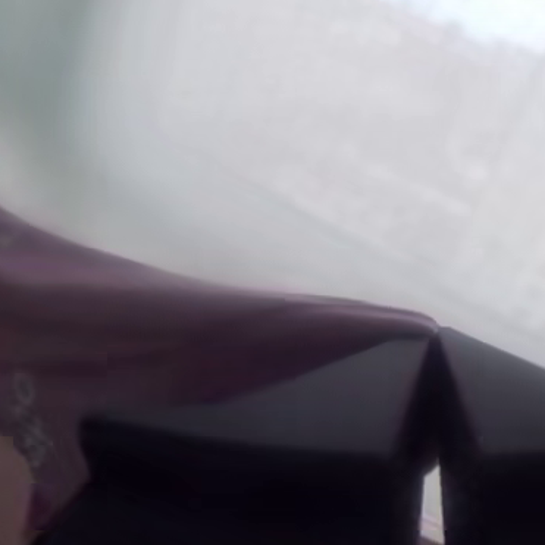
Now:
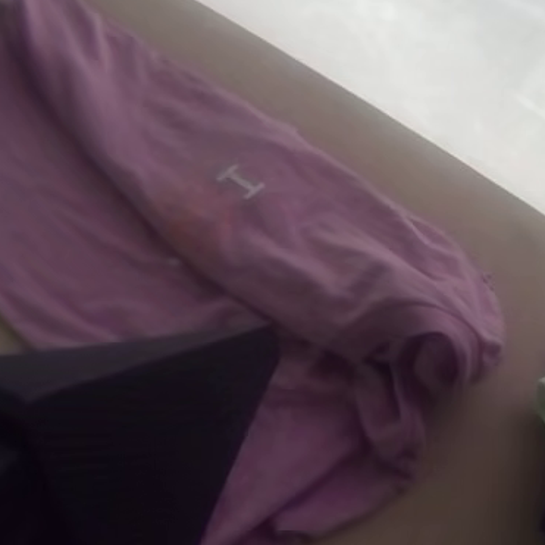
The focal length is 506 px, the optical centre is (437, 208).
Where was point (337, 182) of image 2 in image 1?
hidden
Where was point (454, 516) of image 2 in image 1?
out of view
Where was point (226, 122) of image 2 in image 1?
hidden
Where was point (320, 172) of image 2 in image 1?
hidden
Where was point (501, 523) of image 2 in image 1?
out of view
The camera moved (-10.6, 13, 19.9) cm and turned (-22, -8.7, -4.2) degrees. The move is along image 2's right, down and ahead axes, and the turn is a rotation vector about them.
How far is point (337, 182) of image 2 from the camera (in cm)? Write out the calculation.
Same point in image 1: hidden, so can't triangulate
Depth by eye ≈ 35.8 cm
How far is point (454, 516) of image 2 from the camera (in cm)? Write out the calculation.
Same point in image 1: out of view, so can't triangulate
Depth by eye ≈ 24.0 cm
